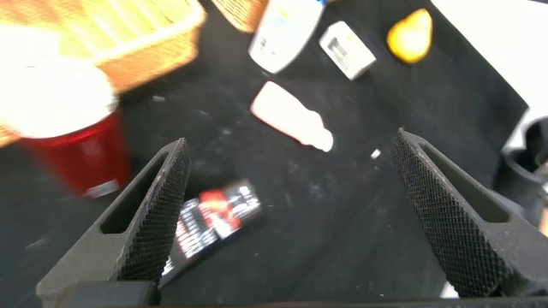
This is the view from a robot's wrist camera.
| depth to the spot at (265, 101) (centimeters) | 36 |
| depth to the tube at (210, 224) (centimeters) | 27 |
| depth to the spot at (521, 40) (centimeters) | 63 |
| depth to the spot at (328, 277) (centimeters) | 33 |
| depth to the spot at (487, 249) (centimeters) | 7 |
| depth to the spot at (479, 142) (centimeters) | 53 |
